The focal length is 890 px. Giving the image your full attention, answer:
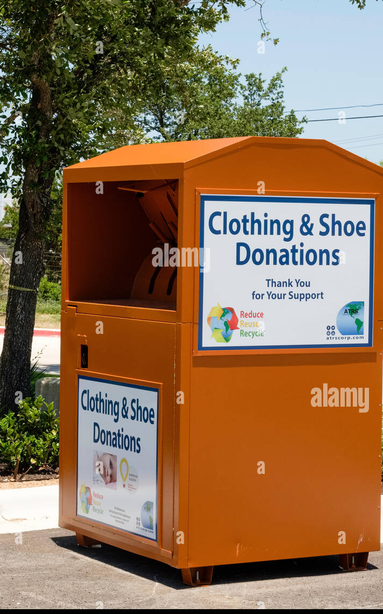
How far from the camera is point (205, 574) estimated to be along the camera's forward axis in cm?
502

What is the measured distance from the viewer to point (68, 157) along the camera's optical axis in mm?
8614

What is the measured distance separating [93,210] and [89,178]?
1.32 feet

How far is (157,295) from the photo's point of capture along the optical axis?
5.92m

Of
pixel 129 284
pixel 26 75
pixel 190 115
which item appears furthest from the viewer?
pixel 190 115

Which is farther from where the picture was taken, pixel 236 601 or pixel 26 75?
pixel 26 75

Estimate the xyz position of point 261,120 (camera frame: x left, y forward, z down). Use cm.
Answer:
(-303, 3818, -809)

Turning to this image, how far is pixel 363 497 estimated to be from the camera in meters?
5.39

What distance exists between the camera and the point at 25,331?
913 centimetres

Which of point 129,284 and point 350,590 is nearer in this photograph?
point 350,590

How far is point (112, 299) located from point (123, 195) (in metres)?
0.74

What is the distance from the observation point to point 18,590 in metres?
4.83

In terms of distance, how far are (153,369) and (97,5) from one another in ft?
13.8

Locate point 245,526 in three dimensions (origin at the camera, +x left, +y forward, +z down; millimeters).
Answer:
(-305, 5059, 1244)

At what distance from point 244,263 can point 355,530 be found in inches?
69.2

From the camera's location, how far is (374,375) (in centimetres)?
540

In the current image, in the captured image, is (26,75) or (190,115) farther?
(190,115)

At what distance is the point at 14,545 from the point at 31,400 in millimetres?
3049

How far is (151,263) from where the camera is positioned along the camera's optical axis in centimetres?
605

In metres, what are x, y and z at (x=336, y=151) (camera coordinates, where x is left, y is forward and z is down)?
(-0.87, 5.28, -0.93)

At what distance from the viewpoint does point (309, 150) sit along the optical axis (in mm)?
5197

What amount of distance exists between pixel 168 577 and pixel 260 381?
128cm

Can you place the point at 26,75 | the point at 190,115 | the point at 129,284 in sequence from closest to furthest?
the point at 129,284 < the point at 26,75 < the point at 190,115
